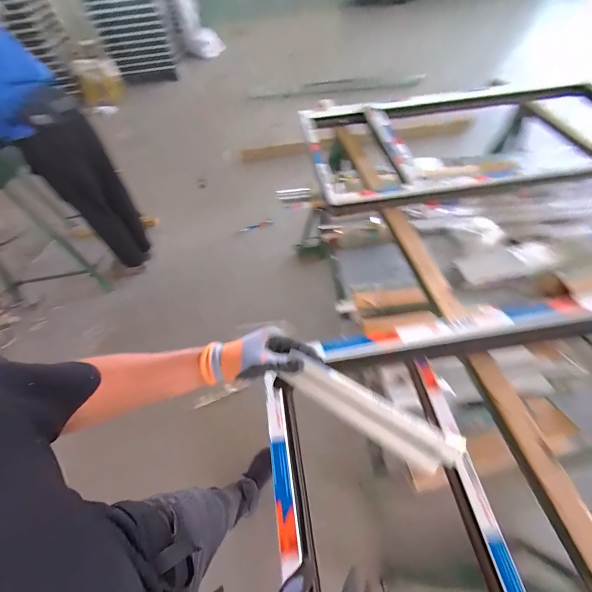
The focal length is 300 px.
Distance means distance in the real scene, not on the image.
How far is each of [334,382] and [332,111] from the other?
4.571 ft

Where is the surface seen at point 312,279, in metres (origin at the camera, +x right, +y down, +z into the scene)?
(0.125, -0.125, 2.316)

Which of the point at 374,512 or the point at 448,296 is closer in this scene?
the point at 448,296

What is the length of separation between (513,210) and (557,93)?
30.95 inches

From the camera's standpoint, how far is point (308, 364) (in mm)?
435

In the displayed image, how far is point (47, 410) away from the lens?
261mm

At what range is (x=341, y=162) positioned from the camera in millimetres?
1604

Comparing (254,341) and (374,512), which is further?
(374,512)

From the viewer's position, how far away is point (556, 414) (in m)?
0.795

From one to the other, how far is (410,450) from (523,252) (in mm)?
1191

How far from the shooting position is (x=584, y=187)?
4.346ft

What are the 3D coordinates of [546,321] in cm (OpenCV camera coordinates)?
(50.9, 5.1, 61.2)

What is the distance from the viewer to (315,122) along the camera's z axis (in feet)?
4.482

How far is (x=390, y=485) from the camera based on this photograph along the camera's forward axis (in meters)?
1.043

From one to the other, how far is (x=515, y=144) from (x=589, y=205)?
596 millimetres

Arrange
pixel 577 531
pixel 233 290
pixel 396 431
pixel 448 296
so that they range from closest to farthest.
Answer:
pixel 396 431
pixel 577 531
pixel 448 296
pixel 233 290

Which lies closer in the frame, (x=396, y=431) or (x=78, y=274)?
(x=396, y=431)

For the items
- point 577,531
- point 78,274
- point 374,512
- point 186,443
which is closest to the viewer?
point 577,531

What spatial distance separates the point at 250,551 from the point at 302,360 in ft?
3.390

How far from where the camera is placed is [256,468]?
125.3cm

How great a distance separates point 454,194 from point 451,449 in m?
0.966

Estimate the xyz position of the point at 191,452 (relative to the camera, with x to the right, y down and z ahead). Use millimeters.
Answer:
(-395, 593, 1144)

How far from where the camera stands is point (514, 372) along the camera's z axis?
81.6 centimetres
